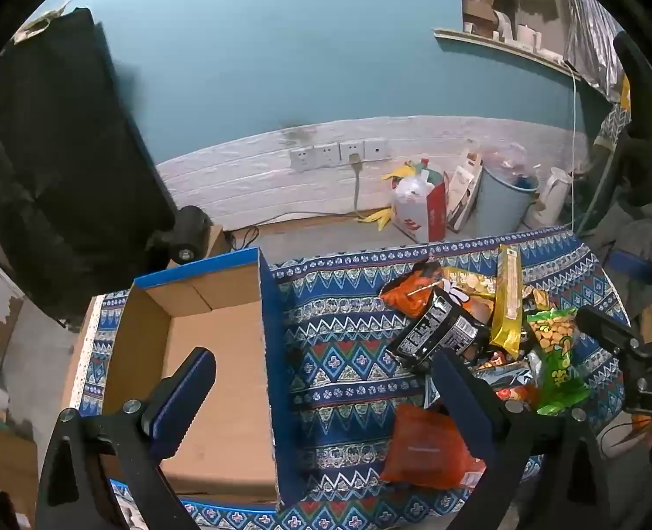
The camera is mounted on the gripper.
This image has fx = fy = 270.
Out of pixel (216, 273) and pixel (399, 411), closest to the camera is pixel (399, 411).
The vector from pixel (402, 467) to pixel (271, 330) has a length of 214 millimeters.
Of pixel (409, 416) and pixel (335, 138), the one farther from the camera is pixel (335, 138).
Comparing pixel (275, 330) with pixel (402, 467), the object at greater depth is pixel (275, 330).
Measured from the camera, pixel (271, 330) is 294 millimeters away.
